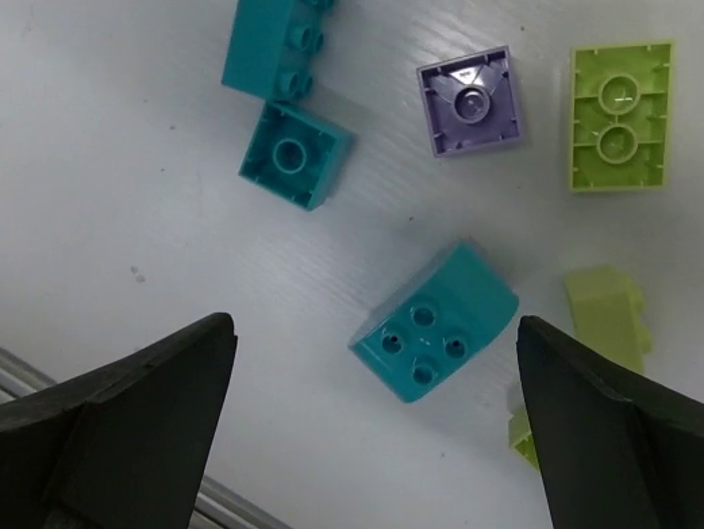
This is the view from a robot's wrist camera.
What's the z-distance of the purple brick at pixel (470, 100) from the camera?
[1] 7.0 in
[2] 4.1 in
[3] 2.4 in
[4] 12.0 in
[1] 7.0 in
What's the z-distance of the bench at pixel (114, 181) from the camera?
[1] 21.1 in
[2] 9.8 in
[2] 9.8 in
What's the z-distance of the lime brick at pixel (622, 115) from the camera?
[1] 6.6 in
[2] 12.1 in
[1] 6.6 in
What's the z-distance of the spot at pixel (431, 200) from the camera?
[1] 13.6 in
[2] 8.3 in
[2] 8.3 in
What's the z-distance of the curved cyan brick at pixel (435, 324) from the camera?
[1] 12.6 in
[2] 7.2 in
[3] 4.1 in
[2] 7.2 in
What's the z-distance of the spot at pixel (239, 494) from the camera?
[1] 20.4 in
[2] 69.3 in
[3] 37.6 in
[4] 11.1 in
[4] 11.1 in
